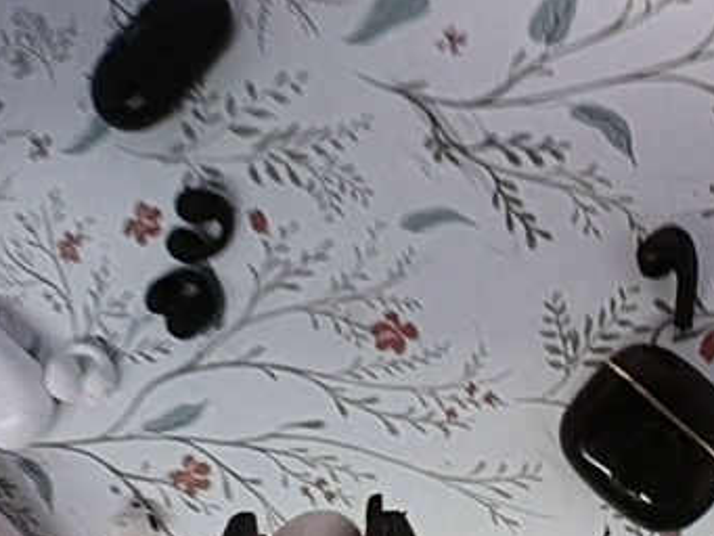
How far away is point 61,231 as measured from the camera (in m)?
0.274

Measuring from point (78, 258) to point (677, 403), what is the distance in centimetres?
22.0

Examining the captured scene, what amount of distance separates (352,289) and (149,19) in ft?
0.415

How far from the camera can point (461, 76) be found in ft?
0.776

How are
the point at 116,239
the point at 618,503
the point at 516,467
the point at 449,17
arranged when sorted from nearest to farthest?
the point at 618,503 → the point at 516,467 → the point at 449,17 → the point at 116,239

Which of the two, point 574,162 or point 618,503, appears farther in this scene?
point 574,162

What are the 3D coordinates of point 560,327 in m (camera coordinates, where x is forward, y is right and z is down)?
(0.217, 0.063, 0.019)

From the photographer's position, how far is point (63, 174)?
10.94 inches

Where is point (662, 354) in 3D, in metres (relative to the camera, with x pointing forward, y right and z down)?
(0.190, 0.086, 0.026)

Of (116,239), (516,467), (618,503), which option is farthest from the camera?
(116,239)

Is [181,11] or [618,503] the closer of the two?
[618,503]

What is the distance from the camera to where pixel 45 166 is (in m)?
0.282

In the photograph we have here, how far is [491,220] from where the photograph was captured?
227mm

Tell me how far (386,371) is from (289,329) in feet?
0.118

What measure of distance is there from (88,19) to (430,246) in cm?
18.3

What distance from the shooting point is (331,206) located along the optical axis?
243 mm

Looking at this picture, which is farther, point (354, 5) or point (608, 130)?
point (354, 5)

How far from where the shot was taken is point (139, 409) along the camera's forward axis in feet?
0.827

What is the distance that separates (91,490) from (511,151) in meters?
0.197

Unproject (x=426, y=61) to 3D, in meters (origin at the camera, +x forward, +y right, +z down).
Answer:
(0.241, 0.024, -0.071)

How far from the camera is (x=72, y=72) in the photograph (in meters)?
0.285

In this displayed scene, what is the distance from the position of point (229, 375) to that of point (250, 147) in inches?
3.23

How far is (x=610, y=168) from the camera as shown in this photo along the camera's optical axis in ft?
0.716
